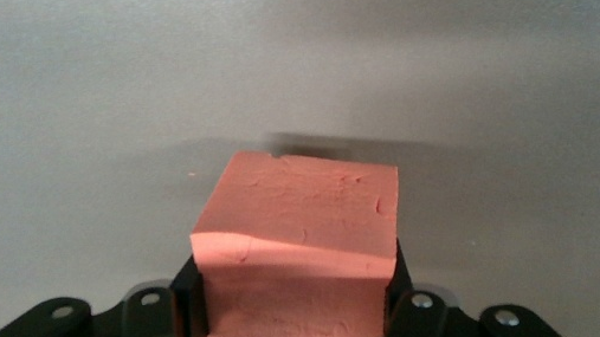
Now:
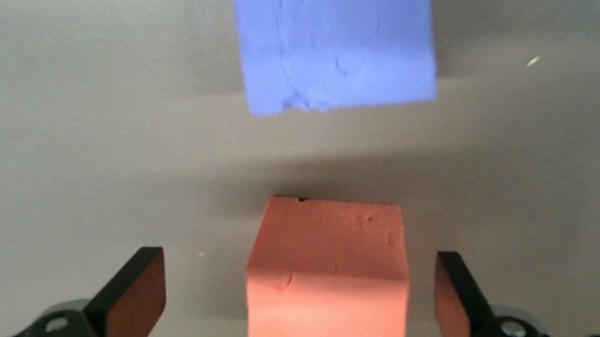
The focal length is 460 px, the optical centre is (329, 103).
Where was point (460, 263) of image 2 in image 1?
on the gripper
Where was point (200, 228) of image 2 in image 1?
[191, 146]
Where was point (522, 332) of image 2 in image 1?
on the gripper
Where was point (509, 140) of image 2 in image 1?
[521, 36]
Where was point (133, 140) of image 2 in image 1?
[115, 49]
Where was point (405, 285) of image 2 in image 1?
moved
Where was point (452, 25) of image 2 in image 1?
out of view
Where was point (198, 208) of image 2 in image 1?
[188, 124]
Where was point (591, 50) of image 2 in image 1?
out of view
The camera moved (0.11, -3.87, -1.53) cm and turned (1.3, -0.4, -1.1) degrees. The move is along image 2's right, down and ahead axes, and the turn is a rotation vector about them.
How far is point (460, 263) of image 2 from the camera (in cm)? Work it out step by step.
Same point in image 1: it moves with the camera, so can't triangulate
Depth by eye ≈ 13.9 cm
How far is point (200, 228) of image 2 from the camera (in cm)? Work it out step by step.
Same point in image 1: (191, 146)
Lens distortion: small
Corrected for the turn = (191, 146) rotated by (-1.3, 0.4, 1.1) degrees = (193, 154)
Shift in y = 154 - 228 = -74 px
Pixels from centre = 154 - 103 = 51 px
Depth = (focal length × move down - pixels from centre × move ahead) / shift = (460 × (-3.87) - 51 × (-1.53)) / (-74) = (-1780.2 - (-78.03)) / (-74) = -1702.17 / (-74) = 23.0 cm
